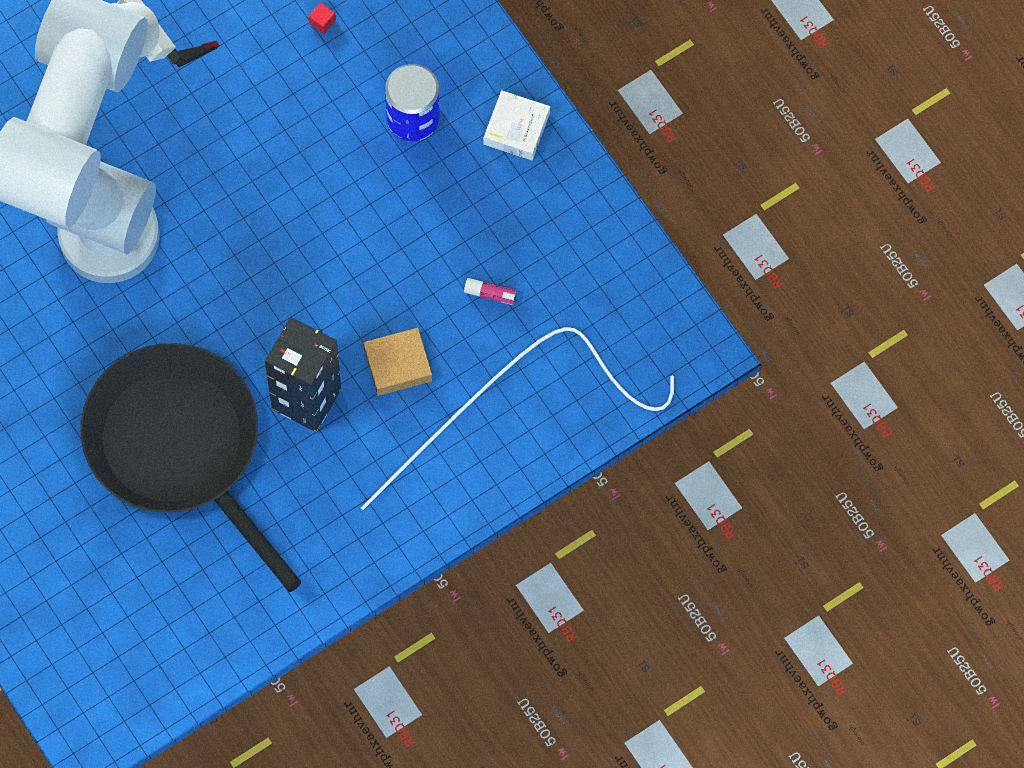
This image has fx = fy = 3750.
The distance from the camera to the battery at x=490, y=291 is 5.2 m.
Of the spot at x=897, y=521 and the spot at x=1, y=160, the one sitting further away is the spot at x=897, y=521.
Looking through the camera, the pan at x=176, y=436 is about 5.1 m away.
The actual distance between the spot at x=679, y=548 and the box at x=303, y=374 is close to 1.2 m.
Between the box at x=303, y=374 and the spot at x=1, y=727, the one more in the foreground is the box at x=303, y=374.
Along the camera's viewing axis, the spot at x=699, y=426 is 6.0 m out.
